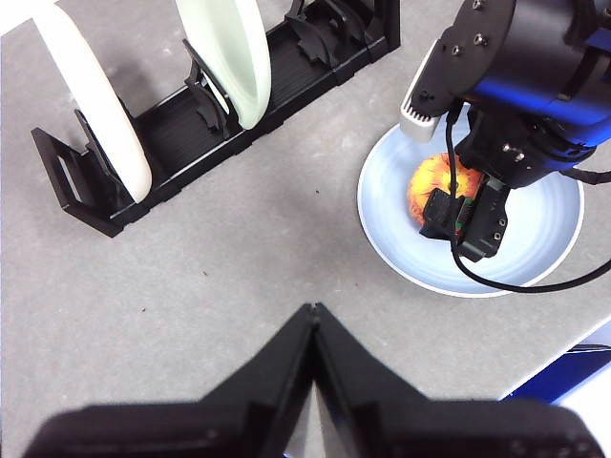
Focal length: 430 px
Question: Please compare the spot at (126, 270) and the spot at (556, 110) and say which is nearer to the camera.
Answer: the spot at (556, 110)

Question: Please compare the plate rack seen at (192, 134) and the spot at (89, 210) and say which is nearer to the camera.
Answer: the spot at (89, 210)

Question: Please compare the spot at (260, 154) and the spot at (382, 280) and say which is nearer to the camera.
Answer: the spot at (382, 280)

Question: How far away from the viewer does the spot at (114, 284) sit? No need to be exact. Spell it out.
Answer: forty-seven centimetres

Question: is the spot at (431, 14) closer than 77 centimetres to the camera
Write 1 for yes and 0 for no.
Answer: 1

